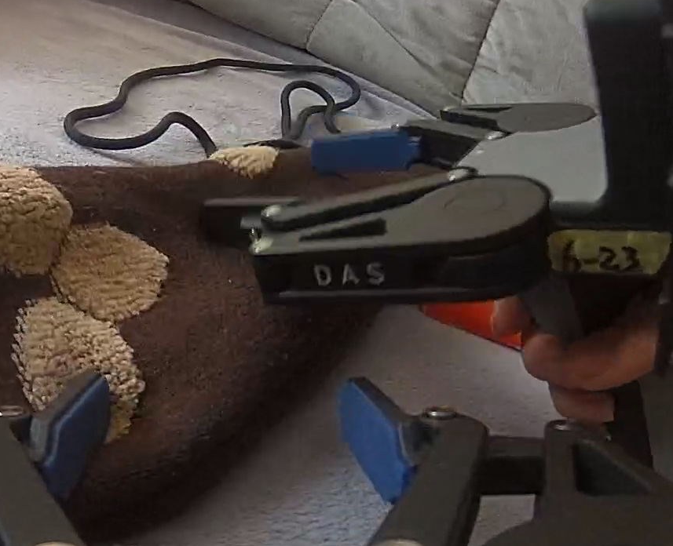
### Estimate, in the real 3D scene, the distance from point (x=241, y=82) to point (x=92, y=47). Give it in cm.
11.7 centimeters

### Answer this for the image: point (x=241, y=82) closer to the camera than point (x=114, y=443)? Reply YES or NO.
NO

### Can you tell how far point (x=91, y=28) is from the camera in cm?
42.2 centimeters

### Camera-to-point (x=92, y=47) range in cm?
38.3 centimeters

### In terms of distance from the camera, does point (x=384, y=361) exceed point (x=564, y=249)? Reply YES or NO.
YES

